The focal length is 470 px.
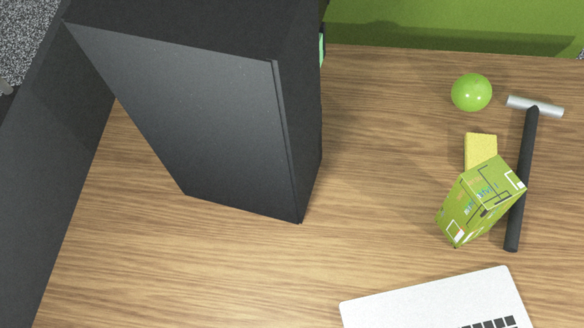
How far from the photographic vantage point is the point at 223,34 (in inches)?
19.76

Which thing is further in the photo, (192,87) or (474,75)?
(474,75)

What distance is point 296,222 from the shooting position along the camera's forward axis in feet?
3.012

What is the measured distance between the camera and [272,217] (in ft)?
3.051

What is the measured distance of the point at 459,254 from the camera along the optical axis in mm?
879

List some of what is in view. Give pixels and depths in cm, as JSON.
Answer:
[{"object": "sponge", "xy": [478, 148], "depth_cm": 94.6}, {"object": "hammer", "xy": [525, 159], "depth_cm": 92.8}, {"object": "box", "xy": [478, 200], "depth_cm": 71.3}]

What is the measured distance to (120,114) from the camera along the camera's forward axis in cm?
107.6

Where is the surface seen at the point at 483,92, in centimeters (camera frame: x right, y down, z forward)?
(38.8, -14.6, 95.5)

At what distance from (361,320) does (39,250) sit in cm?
60.5

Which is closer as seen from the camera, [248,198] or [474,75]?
[248,198]

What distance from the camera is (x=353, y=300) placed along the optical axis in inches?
33.18

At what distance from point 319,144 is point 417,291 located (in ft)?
1.056

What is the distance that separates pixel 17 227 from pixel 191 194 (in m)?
0.310

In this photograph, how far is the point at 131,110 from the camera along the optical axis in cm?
68.2

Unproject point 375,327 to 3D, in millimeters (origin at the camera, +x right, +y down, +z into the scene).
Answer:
(146, 286, 820)

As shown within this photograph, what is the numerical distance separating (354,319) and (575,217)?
46.7cm

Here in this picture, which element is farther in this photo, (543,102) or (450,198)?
(543,102)

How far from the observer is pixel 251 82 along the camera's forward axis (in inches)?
20.61
